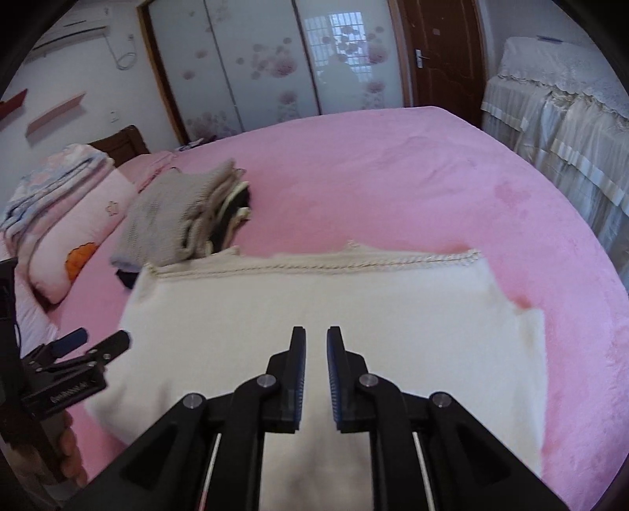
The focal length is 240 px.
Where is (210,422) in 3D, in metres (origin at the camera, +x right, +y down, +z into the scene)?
(-0.033, 0.049, 0.060)

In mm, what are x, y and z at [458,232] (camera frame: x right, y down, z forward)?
(222, -59, 318)

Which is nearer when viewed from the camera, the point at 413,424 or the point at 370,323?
the point at 413,424

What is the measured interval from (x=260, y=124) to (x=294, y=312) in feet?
6.791

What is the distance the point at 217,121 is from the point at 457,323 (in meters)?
2.369

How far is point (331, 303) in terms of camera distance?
270mm

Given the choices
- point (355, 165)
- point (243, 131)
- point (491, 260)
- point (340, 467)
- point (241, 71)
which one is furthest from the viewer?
point (243, 131)

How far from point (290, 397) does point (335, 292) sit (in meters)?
0.212

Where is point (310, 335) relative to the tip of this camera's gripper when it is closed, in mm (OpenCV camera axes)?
(-5, 31, 116)

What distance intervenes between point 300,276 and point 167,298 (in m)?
0.217

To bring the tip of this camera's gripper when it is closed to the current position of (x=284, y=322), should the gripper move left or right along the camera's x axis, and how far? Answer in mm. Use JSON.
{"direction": "left", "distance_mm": 34}

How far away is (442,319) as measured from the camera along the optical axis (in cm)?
22.6

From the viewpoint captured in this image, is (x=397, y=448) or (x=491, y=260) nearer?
(x=397, y=448)

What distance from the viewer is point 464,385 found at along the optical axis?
17.2cm

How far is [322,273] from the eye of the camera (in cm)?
30.1

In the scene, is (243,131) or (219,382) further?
(243,131)

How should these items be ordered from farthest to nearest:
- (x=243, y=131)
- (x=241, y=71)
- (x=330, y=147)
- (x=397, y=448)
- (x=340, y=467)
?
(x=243, y=131), (x=241, y=71), (x=330, y=147), (x=340, y=467), (x=397, y=448)

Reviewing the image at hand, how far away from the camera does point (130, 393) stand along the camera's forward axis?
0.221 metres

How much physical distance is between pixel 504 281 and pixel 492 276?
23 millimetres

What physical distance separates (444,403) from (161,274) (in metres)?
0.429

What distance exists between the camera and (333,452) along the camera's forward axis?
6.36 inches

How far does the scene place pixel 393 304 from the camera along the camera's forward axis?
254 mm

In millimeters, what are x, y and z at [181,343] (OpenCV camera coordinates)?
(-174, 95, 269)

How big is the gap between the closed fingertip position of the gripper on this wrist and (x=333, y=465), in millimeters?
132

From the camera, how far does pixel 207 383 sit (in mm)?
228

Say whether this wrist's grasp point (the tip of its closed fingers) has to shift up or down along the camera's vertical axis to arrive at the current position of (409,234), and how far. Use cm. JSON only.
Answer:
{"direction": "up", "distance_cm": 9.2}

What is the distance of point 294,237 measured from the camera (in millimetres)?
399
